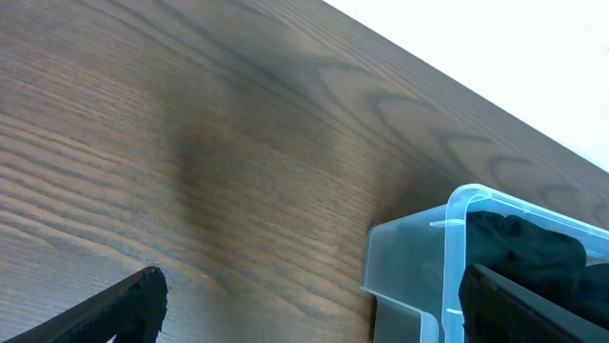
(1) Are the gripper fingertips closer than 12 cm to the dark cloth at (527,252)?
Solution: No
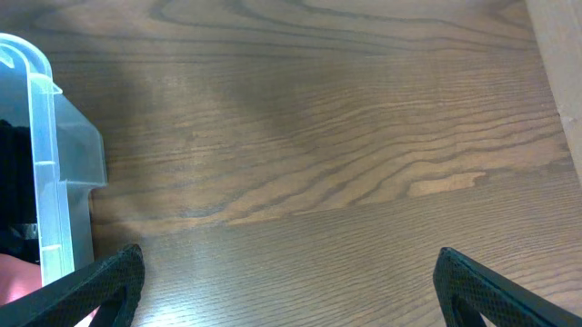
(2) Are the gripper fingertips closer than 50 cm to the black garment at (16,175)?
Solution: Yes
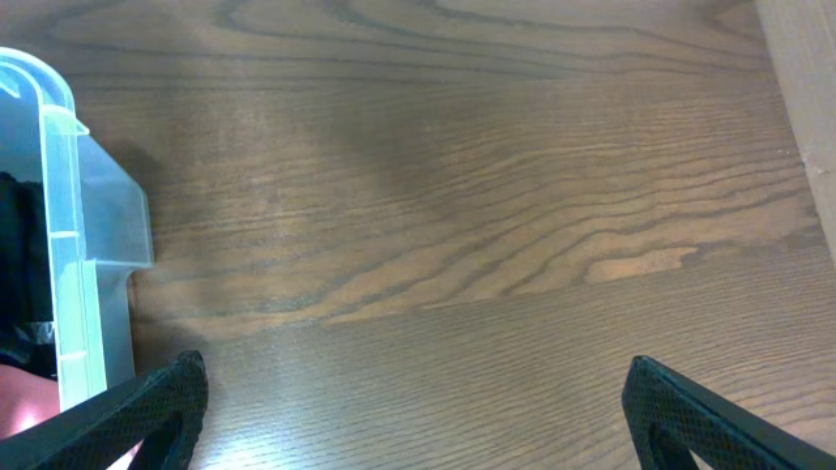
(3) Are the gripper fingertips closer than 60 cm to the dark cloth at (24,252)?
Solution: Yes
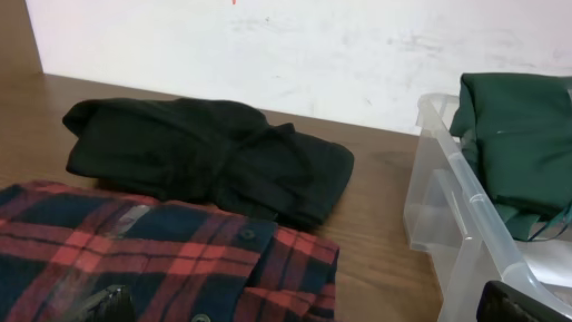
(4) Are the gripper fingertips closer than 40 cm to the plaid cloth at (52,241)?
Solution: Yes
